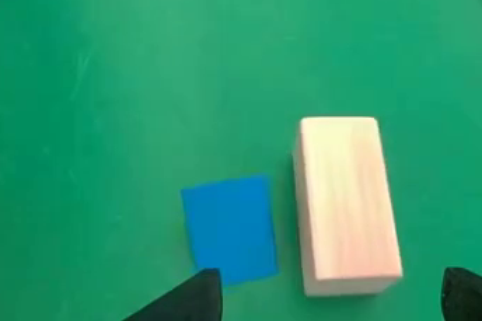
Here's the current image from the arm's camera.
Q1. Where does the blue block at 226,205 sit, left or right, with respect to the gripper? Tell me briefly.
A1. The answer is left.

Q2. How far left/right must the TCP travel to sit in line with the tan block at 348,229? Tell me briefly.
A2. 0.4 inches to the right, approximately.

Q3. What's the approach-axis offset to the blue block at 226,205 from the fingertips? Tell me briefly.
A3. 2.0 inches more.

